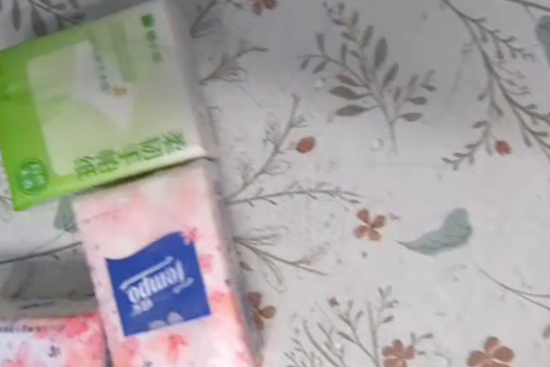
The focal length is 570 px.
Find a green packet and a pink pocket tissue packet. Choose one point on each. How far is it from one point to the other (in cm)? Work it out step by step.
Green packet: at (90, 92), depth ≈ 19.7 cm
Pink pocket tissue packet: at (153, 230), depth ≈ 19.8 cm
Offset across the image ≈ 5.0 cm
Depth offset = 19.8 − 19.7 = 0.1 cm
Distance = √(offset across the image² + depth offset²) = √(5.0² + 0.1²) = 5.0 cm
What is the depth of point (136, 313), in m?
0.200
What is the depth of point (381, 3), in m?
0.218
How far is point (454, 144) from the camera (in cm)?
21.9
